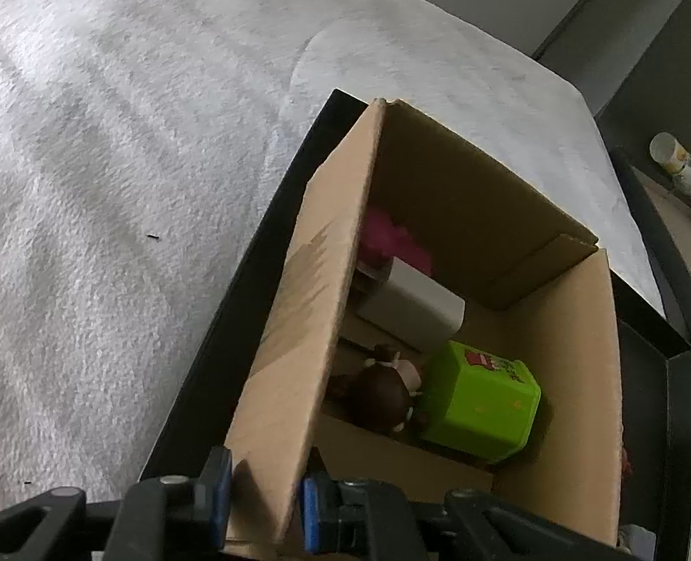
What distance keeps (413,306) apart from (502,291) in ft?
0.28

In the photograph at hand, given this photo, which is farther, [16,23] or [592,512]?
[16,23]

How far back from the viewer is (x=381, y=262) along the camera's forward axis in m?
0.24

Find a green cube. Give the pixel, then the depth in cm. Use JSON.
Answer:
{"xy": [481, 401], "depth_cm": 22.3}

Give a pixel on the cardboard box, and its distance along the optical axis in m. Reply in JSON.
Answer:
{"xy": [307, 321], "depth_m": 0.158}

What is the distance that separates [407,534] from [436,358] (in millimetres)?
173

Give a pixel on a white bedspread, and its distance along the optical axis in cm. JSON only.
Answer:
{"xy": [5, 194], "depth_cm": 21.1}

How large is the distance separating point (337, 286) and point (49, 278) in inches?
5.65

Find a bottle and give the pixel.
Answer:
[687,175]

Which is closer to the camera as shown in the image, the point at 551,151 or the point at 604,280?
the point at 604,280

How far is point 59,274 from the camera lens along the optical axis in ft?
0.67

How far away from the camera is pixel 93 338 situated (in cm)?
19.8

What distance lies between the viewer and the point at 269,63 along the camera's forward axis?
1.196 ft

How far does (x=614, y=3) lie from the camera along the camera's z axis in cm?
120.7

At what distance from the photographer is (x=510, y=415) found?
22.3 cm

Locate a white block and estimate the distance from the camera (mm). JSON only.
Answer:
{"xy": [414, 305], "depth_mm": 237}

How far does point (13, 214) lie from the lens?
0.683 ft

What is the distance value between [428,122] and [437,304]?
8.7 cm

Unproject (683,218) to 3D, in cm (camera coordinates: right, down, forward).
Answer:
(62.9, -13.1, 75.9)

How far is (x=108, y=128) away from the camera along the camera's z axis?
263mm

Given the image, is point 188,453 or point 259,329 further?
point 259,329

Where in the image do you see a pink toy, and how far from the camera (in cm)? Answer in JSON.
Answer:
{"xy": [390, 238], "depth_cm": 25.2}

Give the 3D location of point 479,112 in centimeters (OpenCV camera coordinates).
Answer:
(13.8, -16.9, 46.8)
